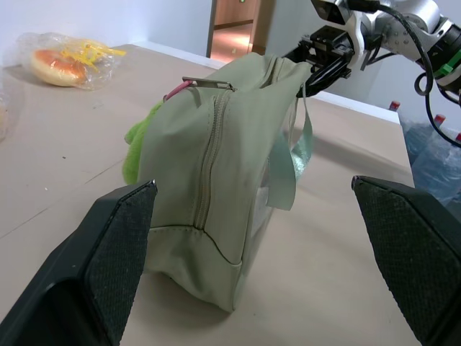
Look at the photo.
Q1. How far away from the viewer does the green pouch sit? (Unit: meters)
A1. 0.170 meters

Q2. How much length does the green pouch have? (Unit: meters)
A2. 0.213 meters

